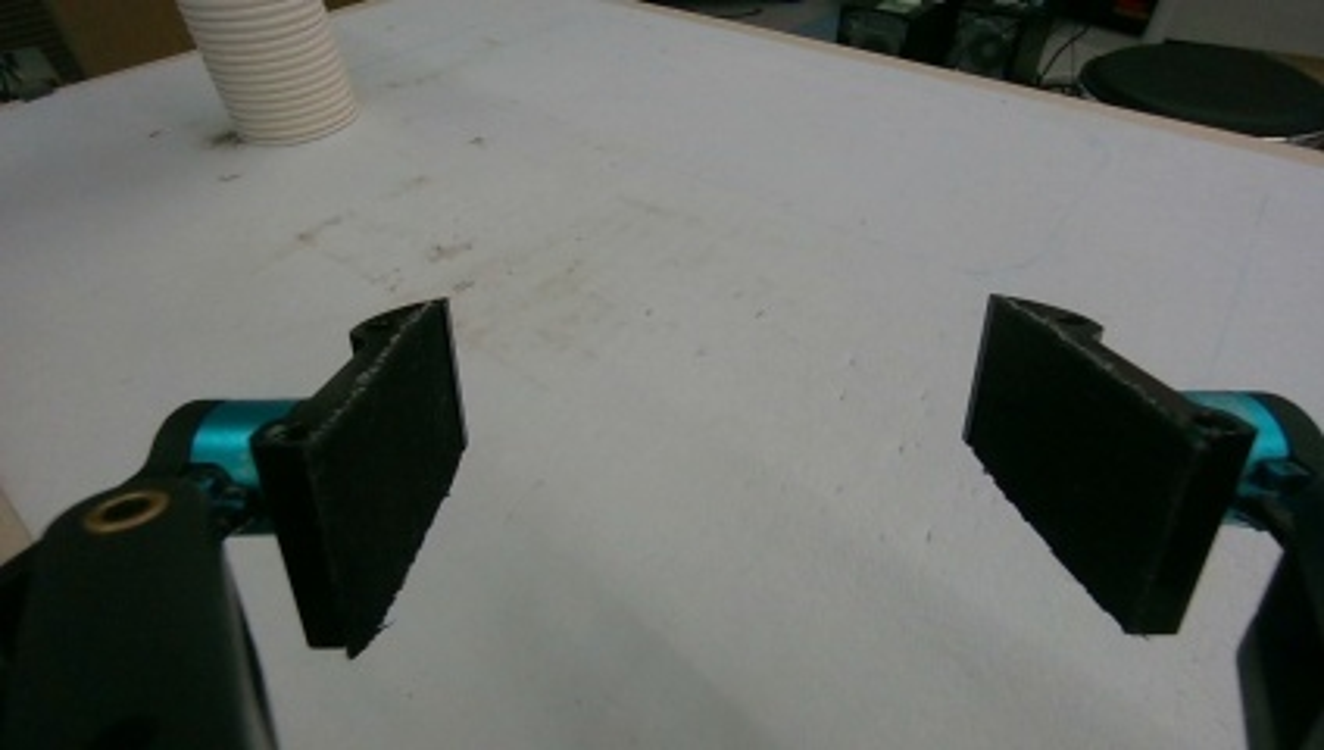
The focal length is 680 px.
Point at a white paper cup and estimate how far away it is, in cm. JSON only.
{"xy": [263, 39], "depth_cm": 36.6}
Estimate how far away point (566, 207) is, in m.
0.336
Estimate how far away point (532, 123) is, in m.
0.410
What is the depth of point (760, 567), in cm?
19.2
